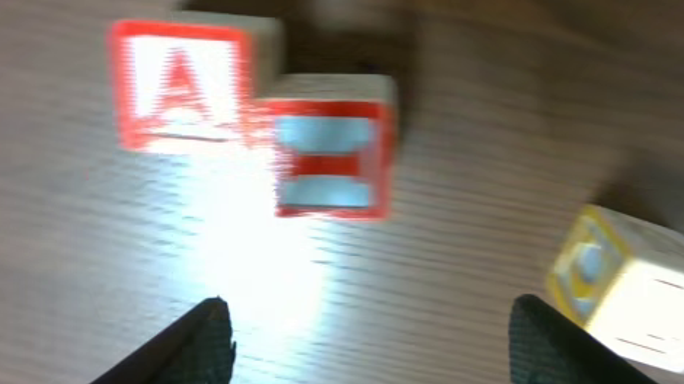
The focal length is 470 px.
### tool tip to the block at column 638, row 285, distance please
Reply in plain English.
I estimate 7.1cm.

